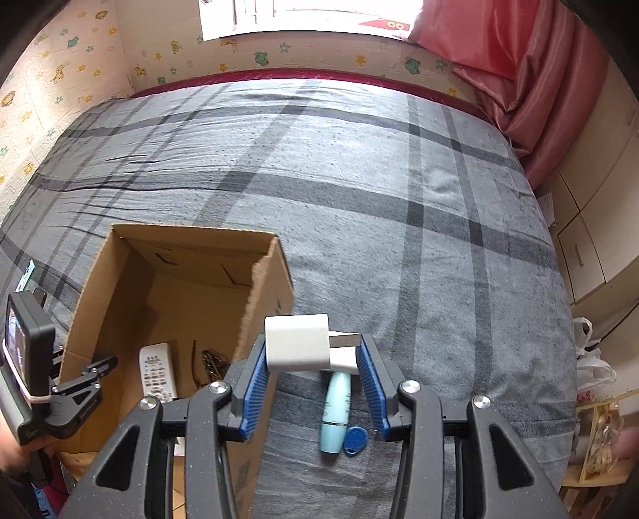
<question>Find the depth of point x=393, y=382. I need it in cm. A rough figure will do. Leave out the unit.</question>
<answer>8</answer>
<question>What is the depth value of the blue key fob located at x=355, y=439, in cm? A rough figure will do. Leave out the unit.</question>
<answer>21</answer>
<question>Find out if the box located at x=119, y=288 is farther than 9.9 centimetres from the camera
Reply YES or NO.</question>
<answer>YES</answer>
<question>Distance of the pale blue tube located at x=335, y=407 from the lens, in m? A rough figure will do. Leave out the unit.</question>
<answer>0.22</answer>
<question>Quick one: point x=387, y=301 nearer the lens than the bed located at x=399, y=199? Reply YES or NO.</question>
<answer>YES</answer>
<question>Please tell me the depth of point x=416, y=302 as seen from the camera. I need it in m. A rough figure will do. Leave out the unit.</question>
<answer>0.29</answer>
